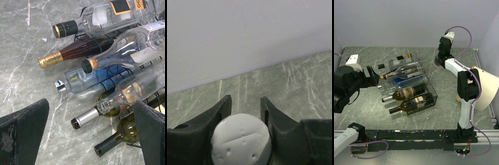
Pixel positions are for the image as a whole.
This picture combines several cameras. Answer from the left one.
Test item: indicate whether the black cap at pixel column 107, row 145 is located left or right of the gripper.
Right.
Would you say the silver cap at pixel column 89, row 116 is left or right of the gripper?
Left.
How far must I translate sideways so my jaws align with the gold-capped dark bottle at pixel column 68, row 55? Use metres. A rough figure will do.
Left: 0.07 metres.
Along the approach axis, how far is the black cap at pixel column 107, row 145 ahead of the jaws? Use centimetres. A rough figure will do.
3 centimetres.
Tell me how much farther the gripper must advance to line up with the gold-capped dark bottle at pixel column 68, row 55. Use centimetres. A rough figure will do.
24 centimetres.
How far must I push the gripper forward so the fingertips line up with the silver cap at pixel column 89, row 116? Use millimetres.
91 millimetres.
